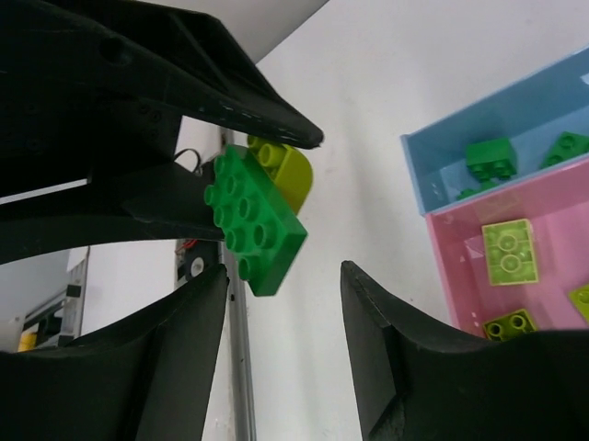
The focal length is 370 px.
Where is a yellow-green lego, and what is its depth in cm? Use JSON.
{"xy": [285, 164], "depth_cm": 14.7}
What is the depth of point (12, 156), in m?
0.137
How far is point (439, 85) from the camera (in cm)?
37.5
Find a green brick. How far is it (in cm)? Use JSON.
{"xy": [264, 233], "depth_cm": 13.1}
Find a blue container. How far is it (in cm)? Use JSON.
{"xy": [545, 105], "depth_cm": 27.4}
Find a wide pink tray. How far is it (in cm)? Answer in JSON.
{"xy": [553, 199], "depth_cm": 25.4}
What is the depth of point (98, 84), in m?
0.121
